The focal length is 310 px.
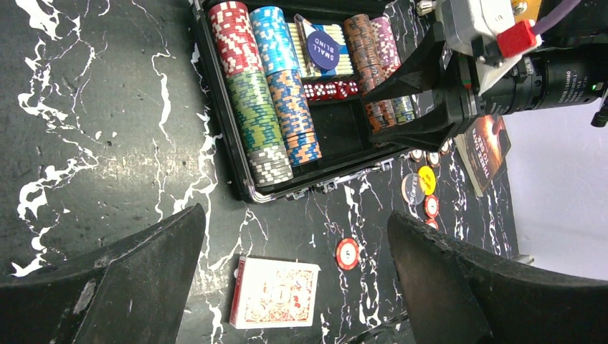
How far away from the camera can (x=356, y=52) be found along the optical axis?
403mm

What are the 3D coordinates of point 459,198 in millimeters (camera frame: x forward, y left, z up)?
(583, -306, -45)

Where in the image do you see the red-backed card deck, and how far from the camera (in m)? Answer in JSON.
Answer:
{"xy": [276, 292], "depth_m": 0.316}

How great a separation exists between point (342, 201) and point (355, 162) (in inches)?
2.63

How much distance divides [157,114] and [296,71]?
144 millimetres

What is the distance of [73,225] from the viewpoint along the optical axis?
239 millimetres

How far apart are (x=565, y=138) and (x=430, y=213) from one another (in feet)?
1.372

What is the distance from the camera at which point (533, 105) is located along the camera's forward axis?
0.937 ft

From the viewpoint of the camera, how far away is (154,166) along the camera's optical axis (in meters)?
0.278

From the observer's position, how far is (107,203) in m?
0.254

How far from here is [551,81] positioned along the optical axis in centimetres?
26.8

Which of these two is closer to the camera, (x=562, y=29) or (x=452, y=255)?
(x=452, y=255)

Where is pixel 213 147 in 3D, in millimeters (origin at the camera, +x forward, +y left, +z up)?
(313, 86, 27)

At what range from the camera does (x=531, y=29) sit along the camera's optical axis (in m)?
0.207

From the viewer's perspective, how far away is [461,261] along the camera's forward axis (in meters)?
0.082

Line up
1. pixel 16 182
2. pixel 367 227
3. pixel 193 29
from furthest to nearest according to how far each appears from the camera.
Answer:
pixel 367 227, pixel 193 29, pixel 16 182

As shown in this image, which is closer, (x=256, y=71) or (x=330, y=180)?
(x=256, y=71)

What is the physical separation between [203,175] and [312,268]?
0.155 metres
